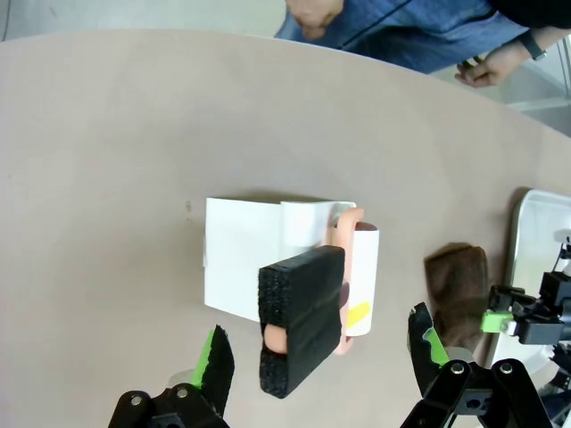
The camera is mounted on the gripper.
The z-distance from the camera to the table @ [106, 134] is 25.6 cm.
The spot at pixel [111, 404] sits 28.0 cm from the camera.
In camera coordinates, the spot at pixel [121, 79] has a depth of 25.2 cm.
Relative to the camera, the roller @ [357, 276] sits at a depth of 27.5 cm.
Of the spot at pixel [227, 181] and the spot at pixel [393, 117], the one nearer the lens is the spot at pixel [227, 181].
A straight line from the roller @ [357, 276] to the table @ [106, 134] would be 25.9 cm long.
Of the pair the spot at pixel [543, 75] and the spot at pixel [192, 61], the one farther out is the spot at pixel [543, 75].
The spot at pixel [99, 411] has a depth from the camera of 27.6 cm.
